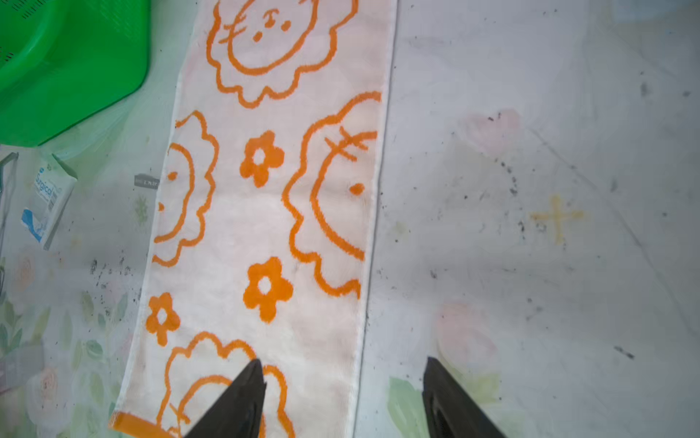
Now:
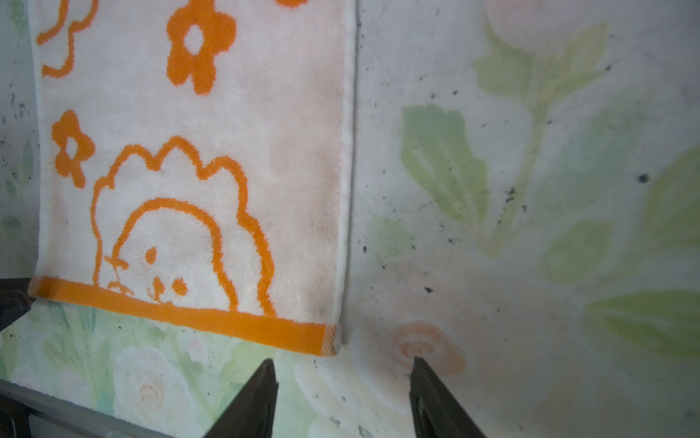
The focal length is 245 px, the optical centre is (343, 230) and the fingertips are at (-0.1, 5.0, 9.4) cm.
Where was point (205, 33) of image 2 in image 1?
[272, 285]
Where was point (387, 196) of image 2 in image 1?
[378, 428]
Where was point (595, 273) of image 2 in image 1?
out of view
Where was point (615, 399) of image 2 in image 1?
out of view
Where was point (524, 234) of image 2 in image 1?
out of view
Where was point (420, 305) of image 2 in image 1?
out of view
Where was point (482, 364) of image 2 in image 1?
out of view
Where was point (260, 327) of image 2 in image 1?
out of view
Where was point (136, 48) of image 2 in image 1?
[224, 273]
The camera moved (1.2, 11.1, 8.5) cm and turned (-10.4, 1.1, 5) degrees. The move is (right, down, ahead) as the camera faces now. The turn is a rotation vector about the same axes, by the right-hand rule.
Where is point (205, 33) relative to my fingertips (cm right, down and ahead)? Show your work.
Match in image 1: (272, 285)
Lens distortion: small, but non-square pixels can throw off triangulation
Estimated depth: about 13.2 cm
Right of the camera: about -7.4 cm
Down from the camera: about -10.0 cm
From the fingertips = (right, down, depth) - fingertips = (-7.4, -10.0, 13.2) - (-0.1, 5.0, 9.4) = (-7.3, -15.0, 3.8) cm
Between the fingers? no
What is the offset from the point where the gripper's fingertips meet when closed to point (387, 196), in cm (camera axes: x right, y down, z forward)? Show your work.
Match in image 1: (378, 428)
Lens distortion: small, but non-square pixels can throw off triangulation
Estimated depth: about 10.9 cm
Right of the camera = (x - centre x) * depth / focal length = (387 - 343) * 10.9 / 245 = 2.0 cm
Down from the camera = (y - centre y) * depth / focal length = (196 - 230) * 10.9 / 245 = -1.5 cm
From the fingertips = (right, down, depth) - fingertips = (2.0, -1.5, 10.9) - (-0.1, 5.0, 9.4) = (2.1, -6.5, 1.5) cm
Between the fingers? no
